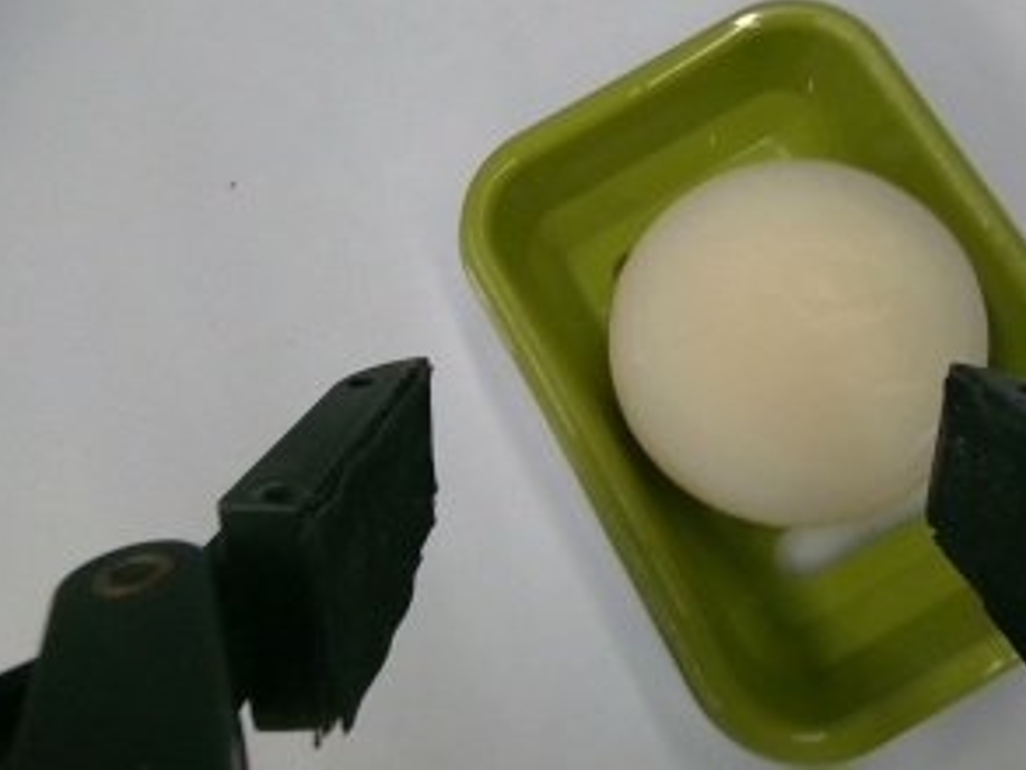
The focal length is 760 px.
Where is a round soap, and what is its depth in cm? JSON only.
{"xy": [796, 341], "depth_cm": 12.8}
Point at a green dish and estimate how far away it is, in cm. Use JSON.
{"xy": [569, 208], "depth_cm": 16.5}
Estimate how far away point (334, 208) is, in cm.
18.8
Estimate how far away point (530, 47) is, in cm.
19.0
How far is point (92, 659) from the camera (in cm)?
5.4
